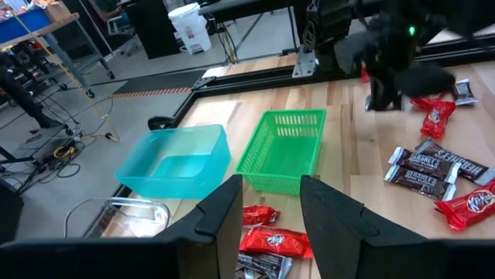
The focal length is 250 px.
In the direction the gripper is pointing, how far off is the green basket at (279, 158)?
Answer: Around 30.6 cm to go.
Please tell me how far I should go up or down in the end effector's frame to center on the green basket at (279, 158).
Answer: You'd move 12.2 cm down.
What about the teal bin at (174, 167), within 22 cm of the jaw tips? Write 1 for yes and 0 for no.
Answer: 0
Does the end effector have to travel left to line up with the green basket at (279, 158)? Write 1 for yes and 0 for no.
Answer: 0
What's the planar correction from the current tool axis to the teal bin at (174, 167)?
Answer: It's 16.5 cm left and 16.7 cm down.
